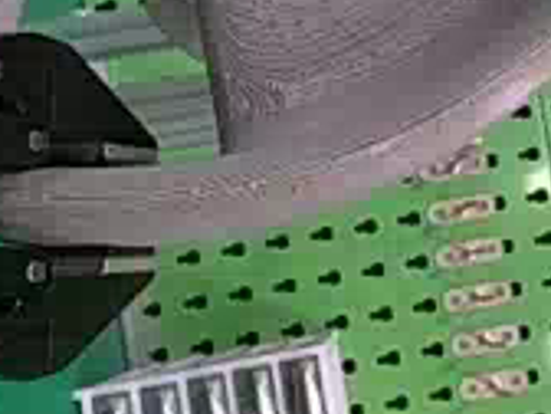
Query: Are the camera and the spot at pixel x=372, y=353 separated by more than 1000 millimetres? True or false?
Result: false
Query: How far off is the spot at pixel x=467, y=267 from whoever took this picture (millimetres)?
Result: 774
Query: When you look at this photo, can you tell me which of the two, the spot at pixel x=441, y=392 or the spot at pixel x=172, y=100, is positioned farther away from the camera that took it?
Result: spot at pixel x=441, y=392
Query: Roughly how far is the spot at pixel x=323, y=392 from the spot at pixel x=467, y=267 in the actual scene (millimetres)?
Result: 241
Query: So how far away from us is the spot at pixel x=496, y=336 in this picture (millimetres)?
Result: 761
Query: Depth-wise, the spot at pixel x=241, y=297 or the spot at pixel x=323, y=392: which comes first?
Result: spot at pixel x=323, y=392
